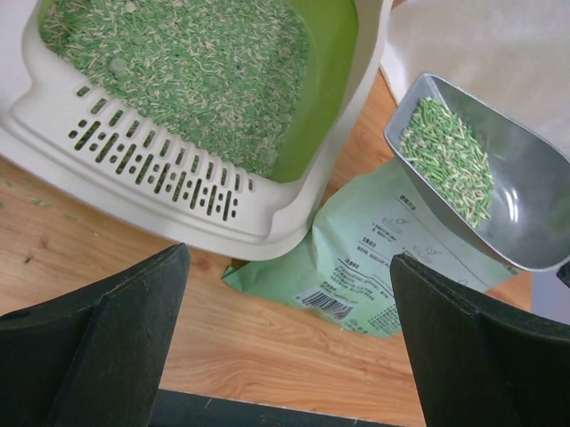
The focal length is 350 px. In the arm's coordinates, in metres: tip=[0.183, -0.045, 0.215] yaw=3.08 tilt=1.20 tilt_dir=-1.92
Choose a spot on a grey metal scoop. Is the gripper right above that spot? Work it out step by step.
Grey metal scoop: pixel (525, 235)
Spot straight below the gripper: (155, 277)
Error right in the picture ≈ 0.162 m
Error up in the picture ≈ 0.026 m
Picture right, in the arm's axes = (cos(yaw), sin(yaw)) = (cos(3.08), sin(3.08)) = (-0.998, 0.062)
Picture up, in the arm's axes = (-sin(yaw), cos(yaw)) = (-0.062, -0.998)
Move = error right × picture right + error up × picture up = 0.162 × (-0.998, 0.062) + 0.026 × (-0.062, -0.998) = (-0.163, -0.016) m
New position = tip + move = (0.183, -0.045) + (-0.163, -0.016) = (0.020, -0.061) m
Distance to move = √((-0.163)² + (-0.016)²) = 0.164 m
Lined up (within 0.02 m)? 0.164 ≥ 0.02, so no
